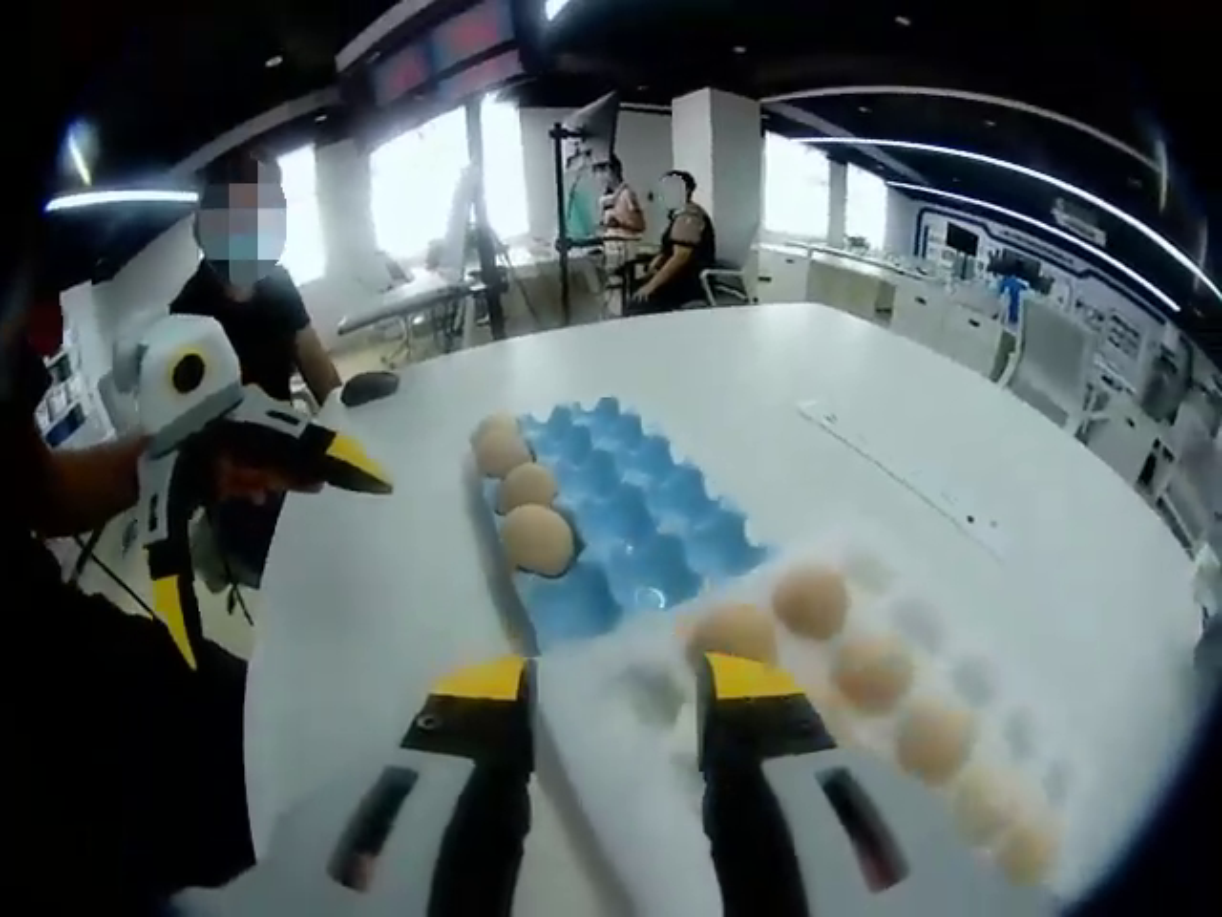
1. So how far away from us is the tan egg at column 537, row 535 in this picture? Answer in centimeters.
The tan egg at column 537, row 535 appears at a camera distance of 21.7 centimeters.
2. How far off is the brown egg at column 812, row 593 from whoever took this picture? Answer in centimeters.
Relative to the camera, the brown egg at column 812, row 593 sits at a depth of 17.9 centimeters.
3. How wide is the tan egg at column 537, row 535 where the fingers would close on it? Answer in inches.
The tan egg at column 537, row 535 is approximately 1.6 inches in width.
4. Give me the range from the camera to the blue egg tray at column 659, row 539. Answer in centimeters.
The distance from the camera to the blue egg tray at column 659, row 539 is 23.6 centimeters.
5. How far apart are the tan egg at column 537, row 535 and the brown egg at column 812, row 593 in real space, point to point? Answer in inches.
The straight-line distance between the tan egg at column 537, row 535 and the brown egg at column 812, row 593 is 5.9 inches.
